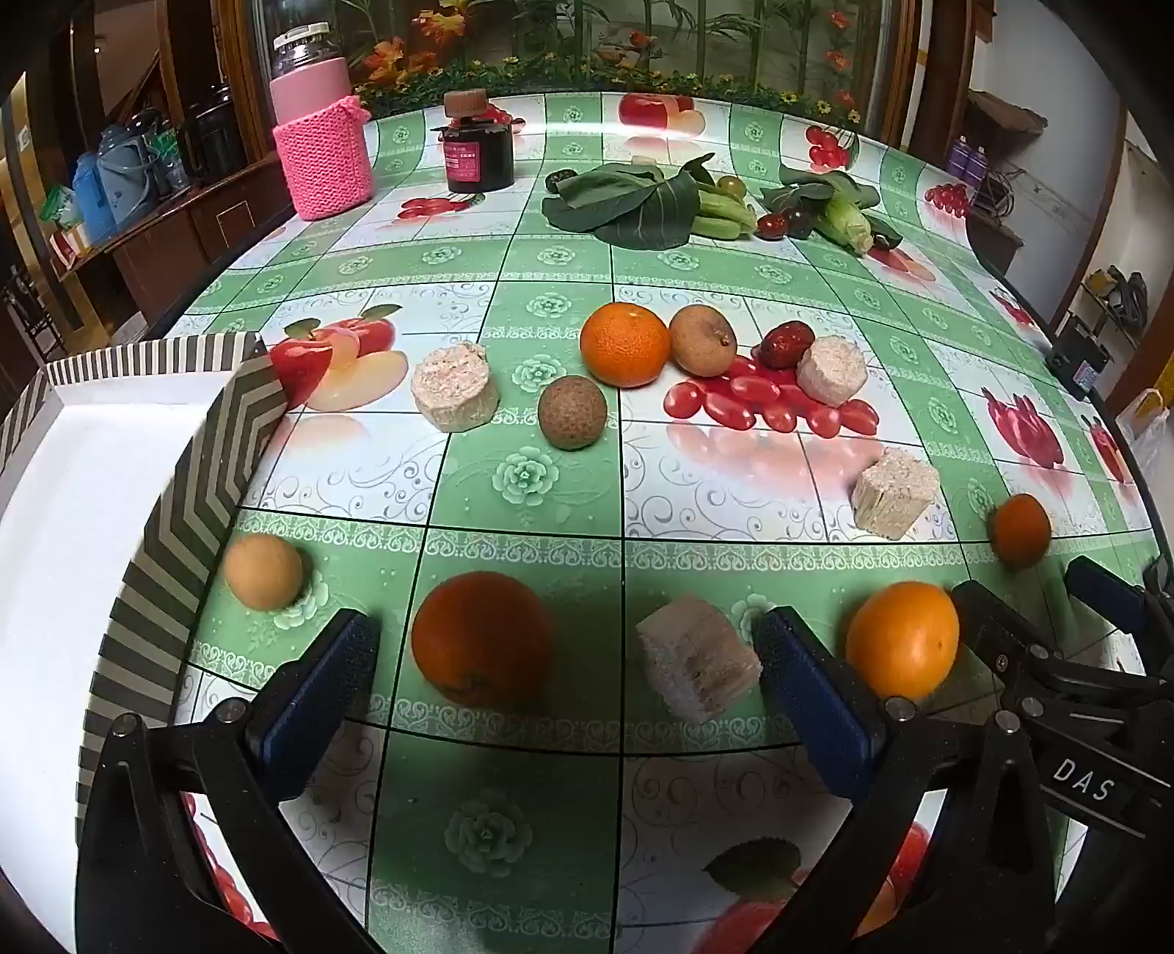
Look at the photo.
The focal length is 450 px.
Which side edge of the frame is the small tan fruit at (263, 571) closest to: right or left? left
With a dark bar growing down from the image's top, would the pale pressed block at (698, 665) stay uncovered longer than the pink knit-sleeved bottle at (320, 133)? yes
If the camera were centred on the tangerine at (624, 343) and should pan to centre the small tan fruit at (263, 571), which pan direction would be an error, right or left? right
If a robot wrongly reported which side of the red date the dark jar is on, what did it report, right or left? right
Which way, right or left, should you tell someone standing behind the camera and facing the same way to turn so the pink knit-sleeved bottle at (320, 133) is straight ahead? left
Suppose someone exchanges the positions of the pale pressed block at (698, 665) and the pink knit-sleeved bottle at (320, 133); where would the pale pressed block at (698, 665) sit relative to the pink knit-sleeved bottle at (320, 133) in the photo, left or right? left
